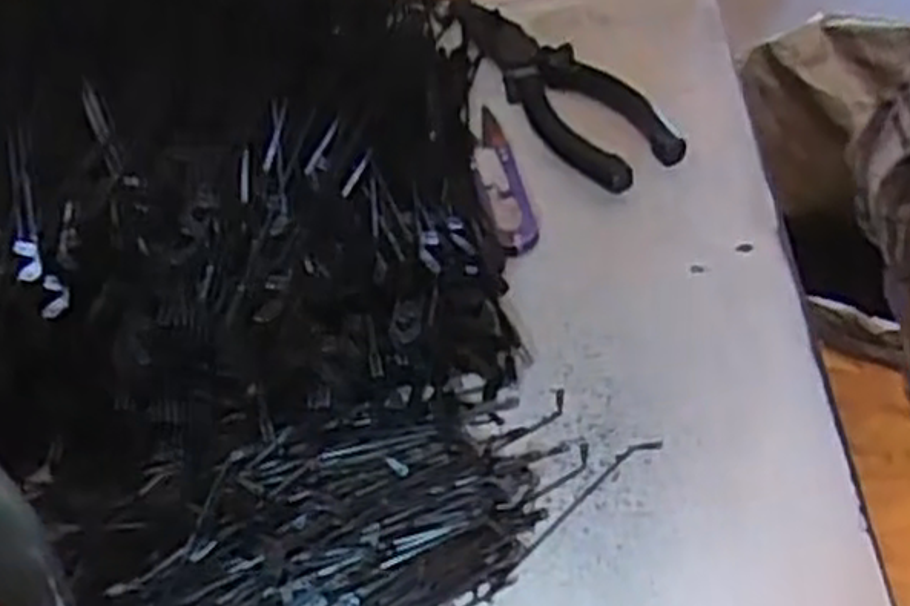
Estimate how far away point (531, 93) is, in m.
0.524
